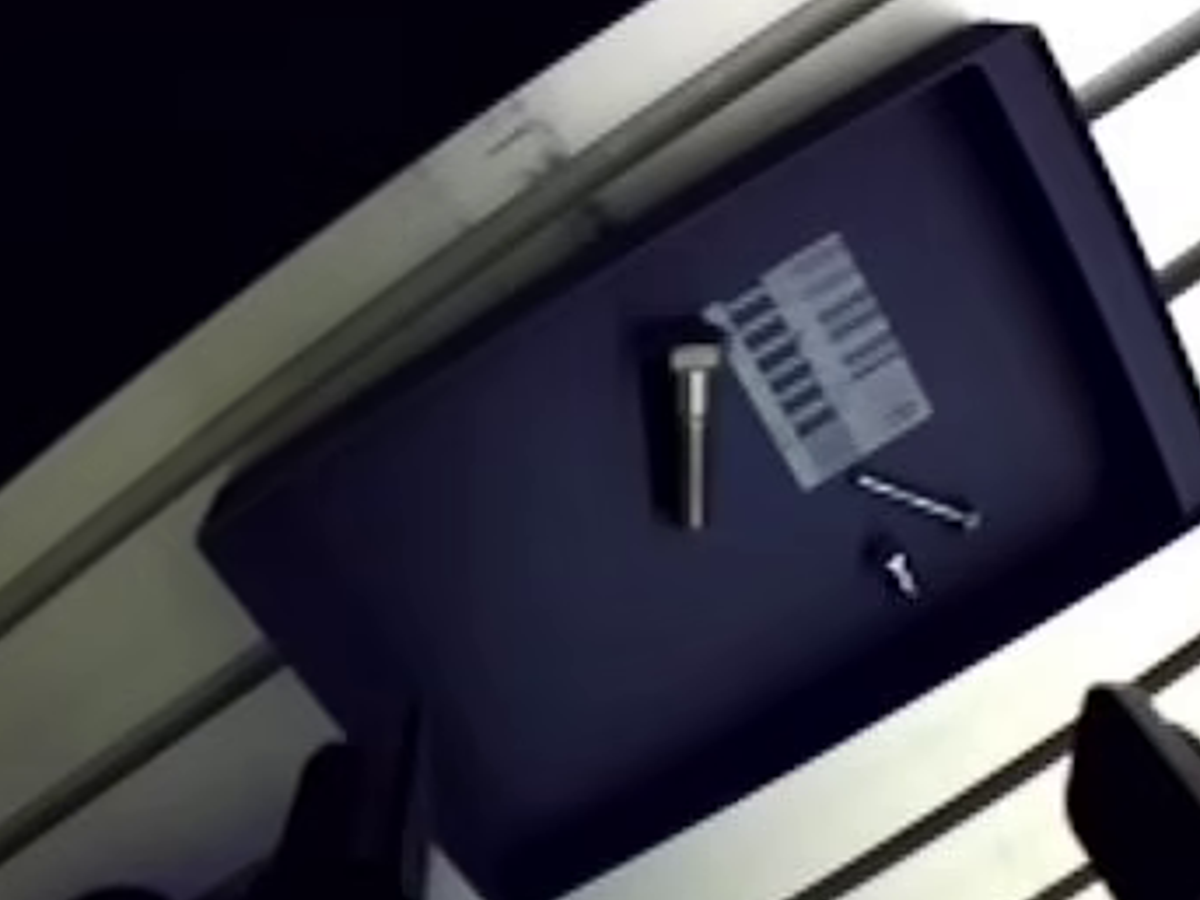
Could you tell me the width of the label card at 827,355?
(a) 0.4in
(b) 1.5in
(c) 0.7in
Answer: (b) 1.5in
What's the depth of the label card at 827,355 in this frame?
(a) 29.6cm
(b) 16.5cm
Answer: (a) 29.6cm
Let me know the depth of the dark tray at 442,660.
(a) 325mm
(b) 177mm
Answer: (a) 325mm
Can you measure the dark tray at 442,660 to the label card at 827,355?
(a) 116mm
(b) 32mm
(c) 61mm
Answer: (a) 116mm
